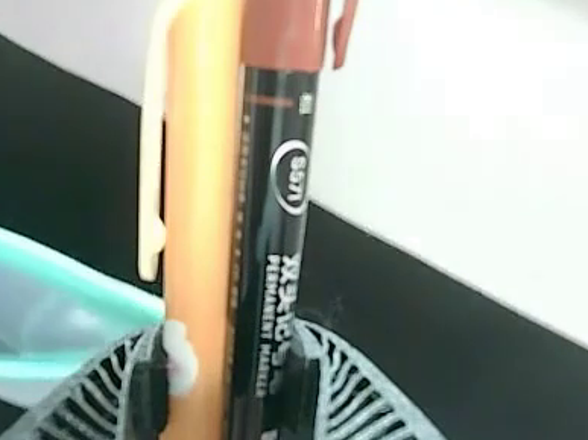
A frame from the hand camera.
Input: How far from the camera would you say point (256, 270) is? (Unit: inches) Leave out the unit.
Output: 5
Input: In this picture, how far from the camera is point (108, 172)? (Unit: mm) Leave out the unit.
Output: 535
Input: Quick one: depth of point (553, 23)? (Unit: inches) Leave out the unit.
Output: 14
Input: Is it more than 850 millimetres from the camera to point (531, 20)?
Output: no
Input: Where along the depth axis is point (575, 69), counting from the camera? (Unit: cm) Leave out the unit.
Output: 37
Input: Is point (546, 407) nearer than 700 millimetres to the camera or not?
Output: yes
